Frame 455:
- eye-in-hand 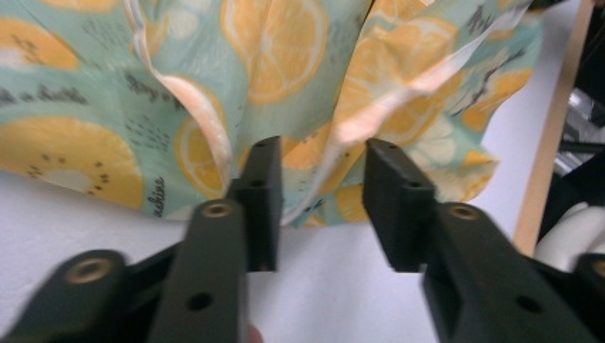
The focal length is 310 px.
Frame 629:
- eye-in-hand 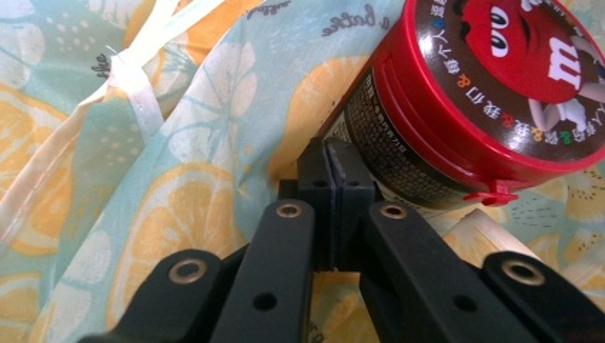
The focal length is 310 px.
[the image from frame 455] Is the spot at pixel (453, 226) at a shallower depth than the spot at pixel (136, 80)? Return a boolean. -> true
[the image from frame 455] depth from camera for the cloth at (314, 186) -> 4.8 in
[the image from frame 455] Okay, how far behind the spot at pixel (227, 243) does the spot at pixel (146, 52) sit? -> 2.1 in
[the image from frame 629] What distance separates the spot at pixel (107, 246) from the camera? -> 2.8 in
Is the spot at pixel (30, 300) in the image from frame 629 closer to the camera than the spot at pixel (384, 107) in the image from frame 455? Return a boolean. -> true
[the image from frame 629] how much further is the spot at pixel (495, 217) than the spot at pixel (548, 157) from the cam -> 3.2 in
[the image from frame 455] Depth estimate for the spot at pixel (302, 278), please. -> 5.3 in
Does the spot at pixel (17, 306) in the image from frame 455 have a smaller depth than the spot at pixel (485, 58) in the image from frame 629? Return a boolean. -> false
